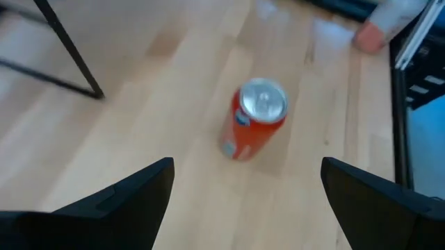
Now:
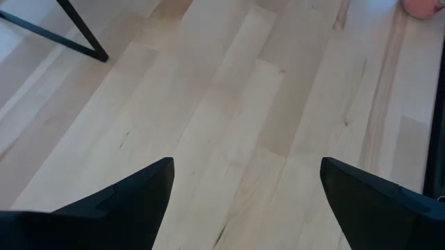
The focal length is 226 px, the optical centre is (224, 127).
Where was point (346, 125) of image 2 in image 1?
[327, 144]
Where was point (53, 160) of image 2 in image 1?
[50, 202]
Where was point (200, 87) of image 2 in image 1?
[195, 119]
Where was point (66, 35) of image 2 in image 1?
[60, 76]
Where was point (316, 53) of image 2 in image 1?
[293, 84]
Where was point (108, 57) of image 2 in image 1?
[103, 95]
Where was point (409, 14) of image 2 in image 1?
[361, 51]
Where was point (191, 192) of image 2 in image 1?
[196, 221]
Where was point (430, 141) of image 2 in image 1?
[395, 154]
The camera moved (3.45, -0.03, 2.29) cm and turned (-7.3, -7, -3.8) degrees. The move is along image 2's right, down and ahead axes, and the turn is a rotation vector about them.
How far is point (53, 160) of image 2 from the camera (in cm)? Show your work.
Match in image 1: (50, 202)
Lens distortion: small
Corrected for the turn = (50, 202) rotated by (7.3, 7, 3.8) degrees = (91, 157)
Shift in x = 91 - 53 = 38 px
Pixels from centre = 91 - 224 = -133 px
Depth = (focal length * move right - pixels from centre * move ahead) / shift = (226 * 3.45 - (-133) * 2.29) / 38 = (779.7 - (-304.57)) / 38 = 1084.27 / 38 = 28.5 cm
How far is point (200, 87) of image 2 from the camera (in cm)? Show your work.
Match in image 1: (195, 119)
Lens distortion: small
Corrected for the turn = (195, 119) rotated by (7.3, 7, 3.8) degrees = (224, 89)
Shift in x = 224 - 200 = 24 px
Pixels from centre = 224 - 224 = 0 px
Depth = (focal length * move right - pixels from centre * move ahead) / shift = (226 * 3.45 - 0 * 2.29) / 24 = (779.7 - 0) / 24 = 779.7 / 24 = 32.5 cm
